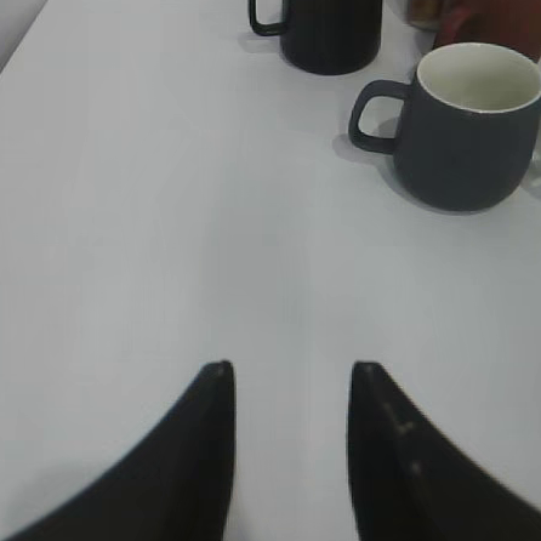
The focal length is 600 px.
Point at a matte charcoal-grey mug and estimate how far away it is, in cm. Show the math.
Pixel: (463, 143)
Edge pixels: (356, 102), (535, 141)
Span in pixels = √((535 − 356)² + (141 − 102)²) = 183 px
Real span ≈ 11.8 cm
Distance from the camera = focal length × real span ÷ span in pixels = 600 × 11.8 ÷ 183 = 38.7 cm
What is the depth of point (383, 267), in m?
0.371
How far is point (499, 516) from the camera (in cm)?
6.9
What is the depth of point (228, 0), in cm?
61.4
